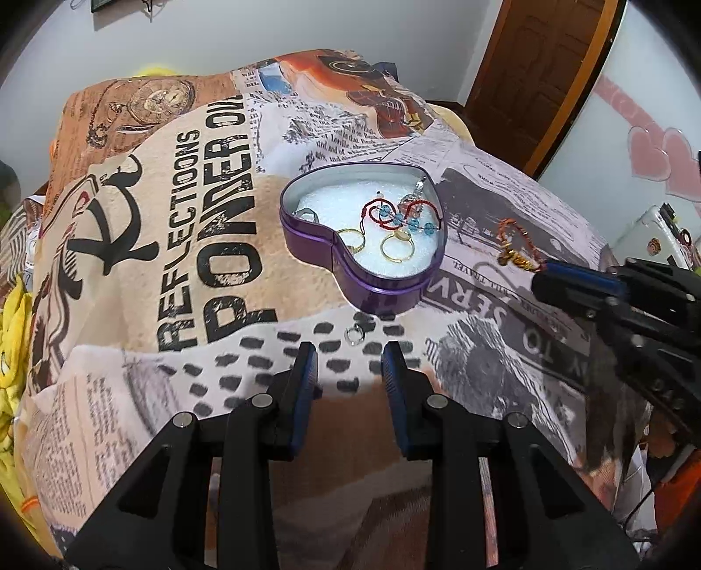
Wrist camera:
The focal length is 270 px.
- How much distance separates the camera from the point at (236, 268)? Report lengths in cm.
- 14.8 centimetres
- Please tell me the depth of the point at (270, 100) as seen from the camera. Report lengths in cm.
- 24.3 centimetres
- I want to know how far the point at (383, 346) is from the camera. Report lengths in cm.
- 13.5 centimetres
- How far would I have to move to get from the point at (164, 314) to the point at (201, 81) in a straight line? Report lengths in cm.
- 59.3 centimetres
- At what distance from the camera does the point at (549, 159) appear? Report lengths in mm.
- 840 millimetres
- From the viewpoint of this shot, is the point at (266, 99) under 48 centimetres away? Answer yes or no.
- Yes
